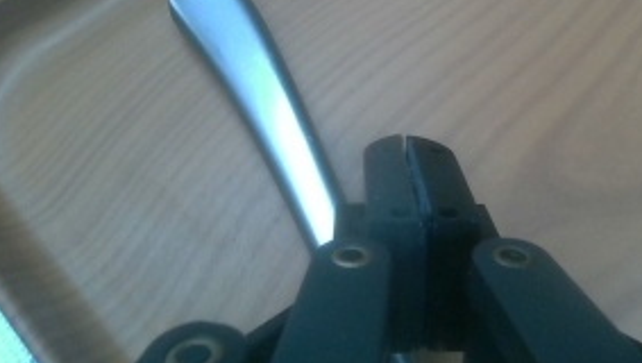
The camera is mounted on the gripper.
**Question:** Work out how far the metal utensil handle @ (x=255, y=89) is from the camera's viewpoint.
**Answer:** 104 millimeters

**Question:** Work out how far the point at (x=184, y=237) is from the camera's viewpoint.
**Answer:** 114 millimeters

**Question:** Work out how far the wooden tray @ (x=602, y=46) is from the camera's viewpoint.
**Answer:** 123 millimeters

**Question:** Work out how far the point at (x=568, y=89) is from the camera's viewpoint.
**Answer:** 120 millimeters

**Question:** Work out how far the point at (x=504, y=241) is from the camera's viewpoint.
**Answer:** 74 millimeters

**Question:** Work out how far the point at (x=78, y=293) is from the camera's viewpoint.
**Answer:** 111 millimeters

**Question:** Which of the point at (x=382, y=191) and the point at (x=182, y=209) is at the greater distance from the camera?
**Answer:** the point at (x=182, y=209)

